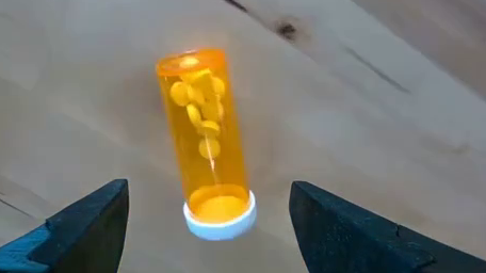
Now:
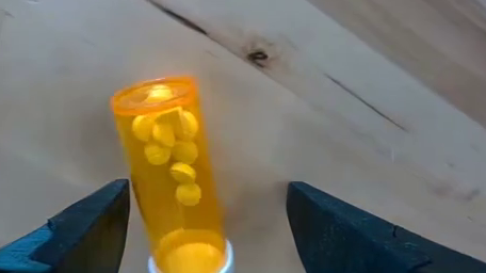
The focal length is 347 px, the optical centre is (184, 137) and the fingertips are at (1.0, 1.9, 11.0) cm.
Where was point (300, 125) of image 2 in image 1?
[318, 90]
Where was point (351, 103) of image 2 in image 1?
[362, 71]
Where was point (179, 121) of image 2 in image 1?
[210, 83]
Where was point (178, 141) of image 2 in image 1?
[207, 101]
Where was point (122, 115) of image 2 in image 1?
[163, 76]
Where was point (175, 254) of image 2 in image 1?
[204, 202]
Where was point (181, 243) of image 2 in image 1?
[210, 195]
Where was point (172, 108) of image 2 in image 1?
[202, 70]
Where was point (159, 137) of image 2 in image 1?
[192, 97]
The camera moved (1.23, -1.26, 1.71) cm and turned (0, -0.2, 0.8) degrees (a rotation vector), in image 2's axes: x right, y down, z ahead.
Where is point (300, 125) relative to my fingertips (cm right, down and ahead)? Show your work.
Match in image 1: (318, 90)
Lens distortion: small
With the camera's turn undone = (318, 90) rotated by (0, 0.2, -0.8) degrees = (319, 88)
Shift in y = 88 - 125 = -37 px
Pixels from centre = 88 - 137 = -49 px
Depth = (focal length * move down - pixels from centre * move ahead) / shift = (347 * (-1.26) - (-49) * 1.71) / (-37) = (-437.22 - (-83.79)) / (-37) = -353.43 / (-37) = 9.6 cm
Right of the camera = (x - centre x) * depth / focal length = (300 - 184) * 9.6 / 347 = 3.2 cm
Down from the camera = (y - centre y) * depth / focal length = (125 - 137) * 9.6 / 347 = -0.3 cm
Offset = (right, down, depth) - fingertips = (3.2, -0.3, 9.6) - (1.0, 1.9, 11.0) = (2.2, -2.2, -1.4) cm
Would the fingertips close on that exact spot? no
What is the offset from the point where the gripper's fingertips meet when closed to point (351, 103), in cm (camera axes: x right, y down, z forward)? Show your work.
Match in image 1: (362, 71)
Lens distortion: small
With the camera's turn undone = (362, 71) rotated by (0, 0.2, -0.8) degrees = (363, 68)
Shift in y = 68 - 103 = -35 px
Pixels from centre = 68 - 137 = -69 px
Depth = (focal length * move down - pixels from centre * move ahead) / shift = (347 * (-1.26) - (-69) * 1.71) / (-35) = (-437.22 - (-117.99)) / (-35) = -319.23 / (-35) = 9.1 cm
Right of the camera = (x - centre x) * depth / focal length = (351 - 184) * 9.1 / 347 = 4.4 cm
Down from the camera = (y - centre y) * depth / focal length = (103 - 137) * 9.1 / 347 = -0.9 cm
Offset = (right, down, depth) - fingertips = (4.4, -0.9, 9.1) - (1.0, 1.9, 11.0) = (3.4, -2.8, -1.9) cm
Would the fingertips close on that exact spot? no
